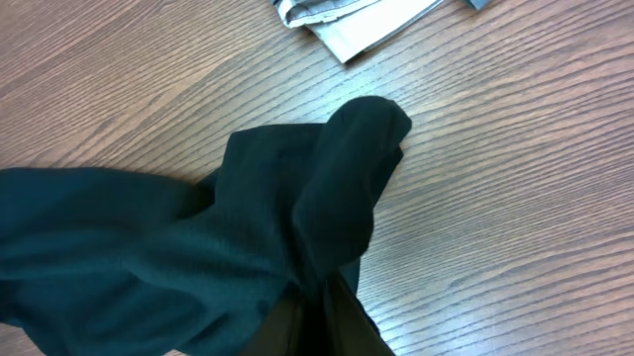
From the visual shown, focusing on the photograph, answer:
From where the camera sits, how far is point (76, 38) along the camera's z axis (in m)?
0.36

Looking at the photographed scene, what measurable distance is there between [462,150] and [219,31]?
268 millimetres

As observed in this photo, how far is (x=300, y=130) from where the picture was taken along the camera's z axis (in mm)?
314

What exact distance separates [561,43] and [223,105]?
31.6 cm

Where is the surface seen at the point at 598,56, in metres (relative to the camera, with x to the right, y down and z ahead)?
(0.240, -0.101, 0.269)

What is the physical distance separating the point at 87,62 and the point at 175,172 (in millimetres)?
164

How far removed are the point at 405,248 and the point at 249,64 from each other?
241mm

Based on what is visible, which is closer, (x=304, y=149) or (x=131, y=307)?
(x=304, y=149)

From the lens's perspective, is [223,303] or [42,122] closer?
[223,303]

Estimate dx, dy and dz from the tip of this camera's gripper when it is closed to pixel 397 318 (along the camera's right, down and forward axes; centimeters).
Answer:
(8.3, 10.7, 22.3)

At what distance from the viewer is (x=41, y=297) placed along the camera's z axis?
38.4 cm

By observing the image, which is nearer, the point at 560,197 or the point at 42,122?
the point at 560,197

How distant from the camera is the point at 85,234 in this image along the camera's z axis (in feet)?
1.16

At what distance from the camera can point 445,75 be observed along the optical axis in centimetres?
29.3

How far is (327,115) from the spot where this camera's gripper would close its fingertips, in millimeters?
241

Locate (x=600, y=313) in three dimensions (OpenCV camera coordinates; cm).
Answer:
(25.5, 12.2, 28.3)

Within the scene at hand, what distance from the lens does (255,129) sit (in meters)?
0.33

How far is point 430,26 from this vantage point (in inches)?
11.48

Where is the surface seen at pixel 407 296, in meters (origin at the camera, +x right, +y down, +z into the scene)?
(0.092, 0.118, 0.314)

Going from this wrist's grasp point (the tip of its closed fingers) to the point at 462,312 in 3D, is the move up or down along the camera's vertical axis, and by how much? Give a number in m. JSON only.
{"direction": "down", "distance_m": 0.096}

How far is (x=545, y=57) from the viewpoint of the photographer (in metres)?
0.28

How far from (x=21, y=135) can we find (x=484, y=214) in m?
0.53

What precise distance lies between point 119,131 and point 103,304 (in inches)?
7.88

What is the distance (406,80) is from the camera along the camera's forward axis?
11.78 inches

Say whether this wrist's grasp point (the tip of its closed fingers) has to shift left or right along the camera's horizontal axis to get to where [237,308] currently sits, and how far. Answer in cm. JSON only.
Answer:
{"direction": "left", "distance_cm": 8.0}
